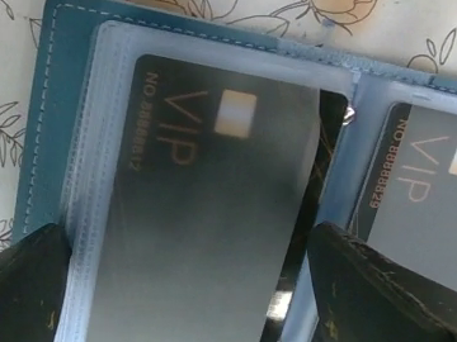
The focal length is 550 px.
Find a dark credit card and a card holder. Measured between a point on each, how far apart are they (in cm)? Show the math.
Dark credit card: pixel (213, 194), depth ≈ 14.1 cm
Card holder: pixel (321, 136), depth ≈ 14.0 cm
Offset in the image plane ≈ 3.1 cm
Depth offset = 14.1 − 14.0 = 0.1 cm
Total distance = √(offset in the image plane² + depth offset²) = √(3.1² + 0.1²) = 3.1 cm
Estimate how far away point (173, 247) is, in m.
0.144
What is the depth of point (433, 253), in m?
0.156
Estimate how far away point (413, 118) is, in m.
0.144
